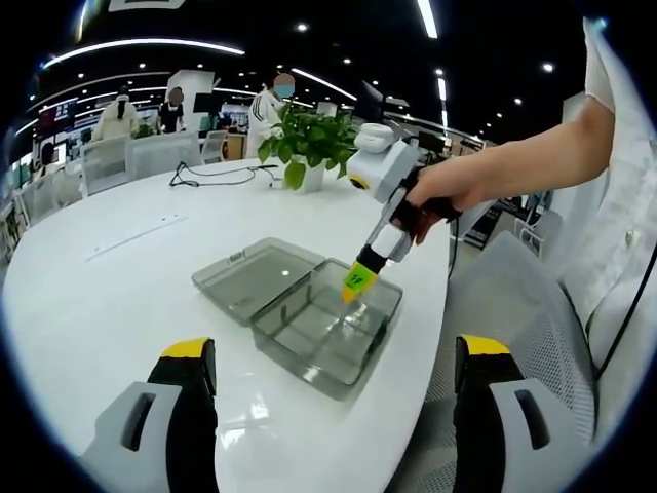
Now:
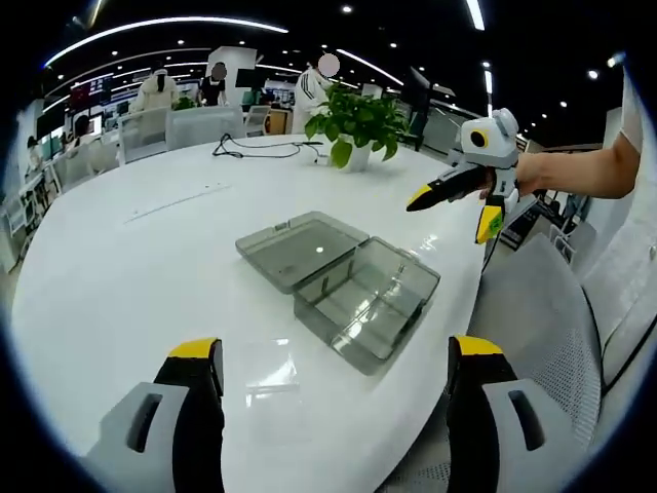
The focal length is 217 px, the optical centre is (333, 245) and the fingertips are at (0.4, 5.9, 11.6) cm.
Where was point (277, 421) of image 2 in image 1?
[254, 455]
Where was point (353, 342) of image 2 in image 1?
[319, 369]
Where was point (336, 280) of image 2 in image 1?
[295, 307]
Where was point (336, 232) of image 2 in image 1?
[292, 257]
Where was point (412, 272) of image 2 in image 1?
[372, 290]
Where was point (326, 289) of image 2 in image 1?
[286, 317]
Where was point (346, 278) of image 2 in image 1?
[306, 304]
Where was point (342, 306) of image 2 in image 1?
[304, 333]
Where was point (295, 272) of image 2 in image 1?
[252, 303]
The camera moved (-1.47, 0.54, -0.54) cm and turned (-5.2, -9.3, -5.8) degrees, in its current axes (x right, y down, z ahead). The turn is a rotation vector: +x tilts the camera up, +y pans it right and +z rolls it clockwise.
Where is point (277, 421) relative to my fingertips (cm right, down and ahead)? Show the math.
Same point in image 1: (254, 455)
Lens distortion: too large to triangulate
Estimated depth: about 13.5 cm
Right of the camera: about -4.8 cm
Down from the camera: about 15.2 cm
From the fingertips = (right, down, depth) - fingertips = (-4.8, 15.2, 13.5) - (0.4, 5.9, 11.6) = (-5.2, 9.3, 1.9) cm
Would the fingertips close on that exact spot? no
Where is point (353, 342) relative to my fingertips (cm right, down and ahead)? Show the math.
Same point in image 1: (319, 369)
Lens distortion: too large to triangulate
Estimated depth: about 17.3 cm
Right of the camera: about 1.8 cm
Down from the camera: about 8.4 cm
From the fingertips = (right, down, depth) - fingertips = (1.8, 8.4, 17.3) - (0.4, 5.9, 11.6) = (1.4, 2.5, 5.7) cm
Would the fingertips close on that exact spot? no
